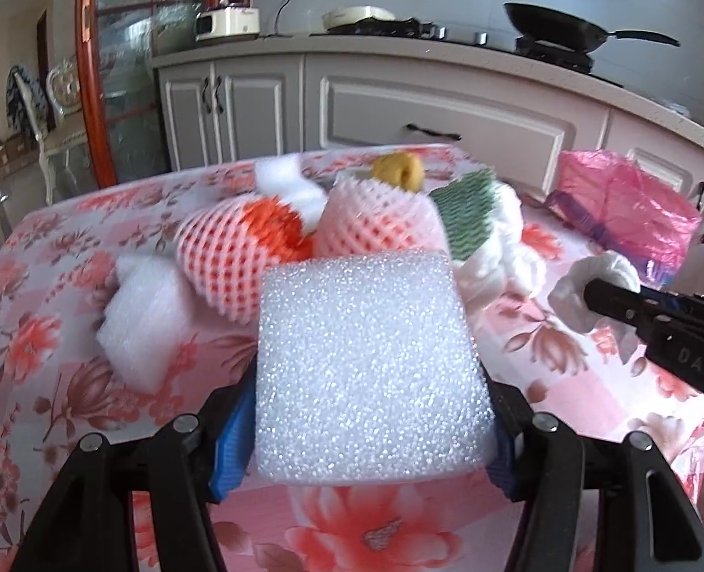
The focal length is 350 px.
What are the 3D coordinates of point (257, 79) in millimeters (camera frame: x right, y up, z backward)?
(-287, 602, -870)

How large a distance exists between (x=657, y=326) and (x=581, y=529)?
12.7 cm

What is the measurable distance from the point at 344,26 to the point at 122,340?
3.652 feet

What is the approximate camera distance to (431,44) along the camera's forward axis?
581 millimetres

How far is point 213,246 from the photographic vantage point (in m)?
0.20

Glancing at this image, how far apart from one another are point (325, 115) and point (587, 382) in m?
0.85

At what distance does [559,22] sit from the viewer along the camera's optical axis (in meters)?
0.55

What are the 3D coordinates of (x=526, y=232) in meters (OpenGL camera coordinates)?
(0.204, 0.061, -0.368)

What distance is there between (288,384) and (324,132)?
900 mm

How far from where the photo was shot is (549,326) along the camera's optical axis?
25.5 centimetres

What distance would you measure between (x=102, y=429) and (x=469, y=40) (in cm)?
138.6

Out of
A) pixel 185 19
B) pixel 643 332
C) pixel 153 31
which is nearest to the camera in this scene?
pixel 643 332

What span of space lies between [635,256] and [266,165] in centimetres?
45.1

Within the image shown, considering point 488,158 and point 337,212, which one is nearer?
point 337,212

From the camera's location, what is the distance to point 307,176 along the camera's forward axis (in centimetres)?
46.6

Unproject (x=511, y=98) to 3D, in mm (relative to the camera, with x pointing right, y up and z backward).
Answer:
(324, 382, -584)

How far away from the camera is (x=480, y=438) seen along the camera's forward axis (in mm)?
79

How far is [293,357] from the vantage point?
0.09 m

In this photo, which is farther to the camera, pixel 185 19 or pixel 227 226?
pixel 185 19

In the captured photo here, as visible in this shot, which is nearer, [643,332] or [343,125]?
[643,332]

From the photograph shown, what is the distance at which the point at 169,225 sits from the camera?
14.11 inches

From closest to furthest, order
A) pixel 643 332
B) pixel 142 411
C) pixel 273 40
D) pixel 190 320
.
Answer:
pixel 643 332
pixel 142 411
pixel 190 320
pixel 273 40

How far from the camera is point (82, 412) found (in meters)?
0.18
